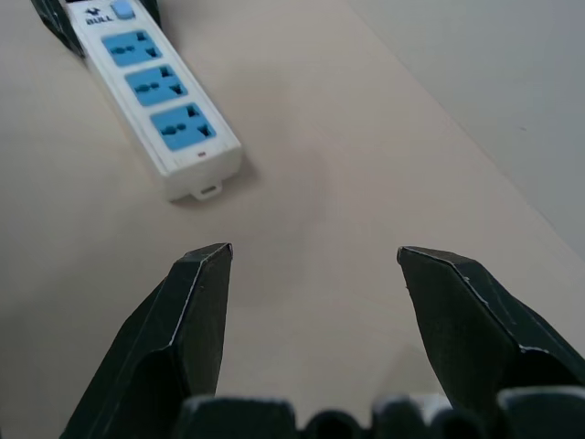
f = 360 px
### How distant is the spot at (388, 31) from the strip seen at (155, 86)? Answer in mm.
Around 276 mm.

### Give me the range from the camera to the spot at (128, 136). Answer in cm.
Around 26.4 cm.

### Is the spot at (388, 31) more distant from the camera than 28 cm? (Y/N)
Y.

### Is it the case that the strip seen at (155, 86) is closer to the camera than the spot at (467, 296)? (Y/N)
N.

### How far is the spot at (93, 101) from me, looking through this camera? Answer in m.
Around 0.277 m.

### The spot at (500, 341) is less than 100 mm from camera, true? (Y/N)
Y.

